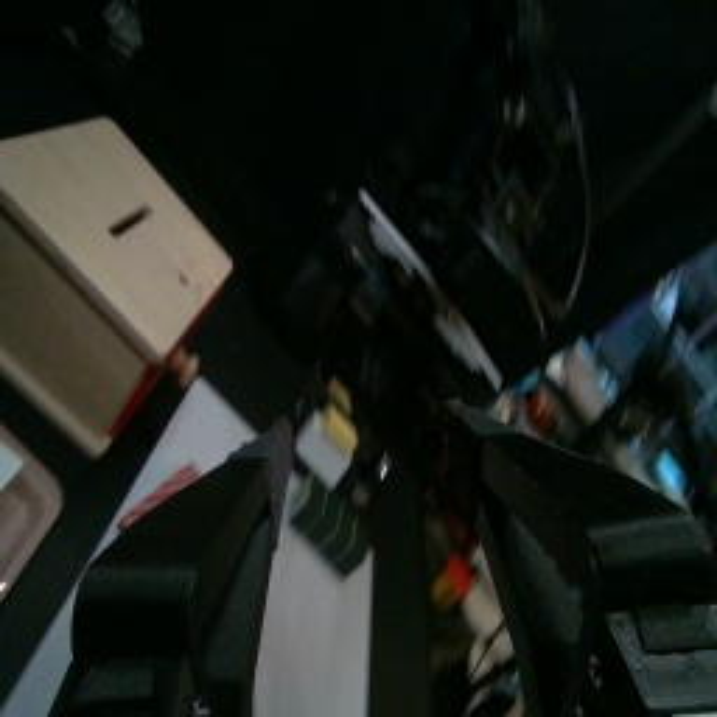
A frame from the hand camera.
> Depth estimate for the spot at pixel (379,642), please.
483 millimeters
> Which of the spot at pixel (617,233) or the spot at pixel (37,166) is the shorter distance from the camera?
the spot at pixel (37,166)
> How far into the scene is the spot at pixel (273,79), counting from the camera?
684 millimeters
